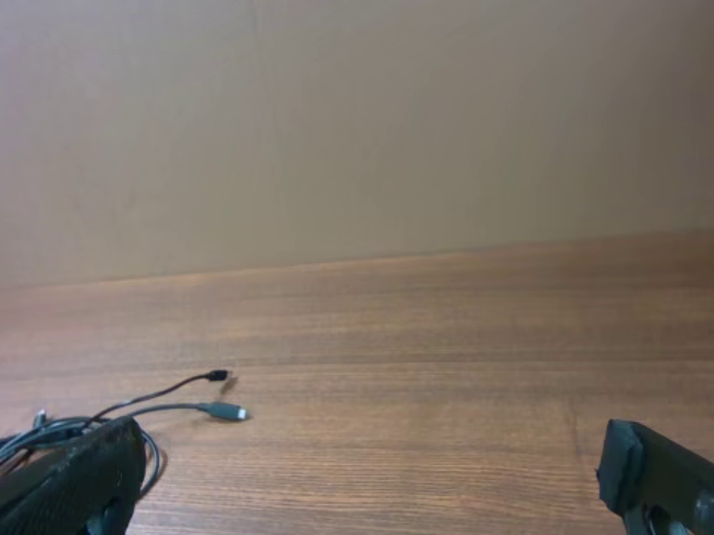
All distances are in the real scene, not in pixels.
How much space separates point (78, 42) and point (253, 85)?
0.726 feet

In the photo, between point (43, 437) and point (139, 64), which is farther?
point (139, 64)

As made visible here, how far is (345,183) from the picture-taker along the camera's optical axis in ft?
2.004

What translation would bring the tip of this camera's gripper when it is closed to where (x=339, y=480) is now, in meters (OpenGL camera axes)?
(-0.015, -0.107, -0.227)

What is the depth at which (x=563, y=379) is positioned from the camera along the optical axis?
368 millimetres

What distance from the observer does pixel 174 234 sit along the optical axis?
69.4 cm

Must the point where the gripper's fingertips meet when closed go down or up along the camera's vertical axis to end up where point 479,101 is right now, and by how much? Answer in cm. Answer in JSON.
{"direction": "up", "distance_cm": 22.1}

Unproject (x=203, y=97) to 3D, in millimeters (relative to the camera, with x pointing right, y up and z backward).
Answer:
(-186, 207, -594)

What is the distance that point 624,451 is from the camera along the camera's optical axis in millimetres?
88

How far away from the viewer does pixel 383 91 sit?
550mm

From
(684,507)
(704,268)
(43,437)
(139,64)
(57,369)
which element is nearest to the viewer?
(684,507)

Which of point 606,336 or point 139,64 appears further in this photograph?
point 139,64

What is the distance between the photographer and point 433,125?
1.827ft

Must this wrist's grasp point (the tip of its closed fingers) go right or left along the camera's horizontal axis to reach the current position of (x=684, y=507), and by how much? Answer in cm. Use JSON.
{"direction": "right", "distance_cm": 4.5}

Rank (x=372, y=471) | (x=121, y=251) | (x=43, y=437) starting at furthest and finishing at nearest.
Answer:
1. (x=121, y=251)
2. (x=43, y=437)
3. (x=372, y=471)

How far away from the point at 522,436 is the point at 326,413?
5.93 inches

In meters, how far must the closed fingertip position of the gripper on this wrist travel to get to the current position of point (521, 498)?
0.235

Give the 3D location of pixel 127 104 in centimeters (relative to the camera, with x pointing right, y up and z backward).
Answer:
(-28.8, 20.5, -61.8)

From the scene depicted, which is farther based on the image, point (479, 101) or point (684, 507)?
point (479, 101)

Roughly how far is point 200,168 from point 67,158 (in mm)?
191

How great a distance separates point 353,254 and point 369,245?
27 mm

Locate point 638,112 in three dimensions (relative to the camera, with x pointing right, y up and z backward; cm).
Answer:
(30.8, 17.0, -50.8)

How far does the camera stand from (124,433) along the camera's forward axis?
0.089m

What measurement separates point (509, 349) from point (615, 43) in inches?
13.38

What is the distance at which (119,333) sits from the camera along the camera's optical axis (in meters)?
0.582

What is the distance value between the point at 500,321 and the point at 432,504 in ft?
0.693

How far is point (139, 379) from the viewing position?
482mm
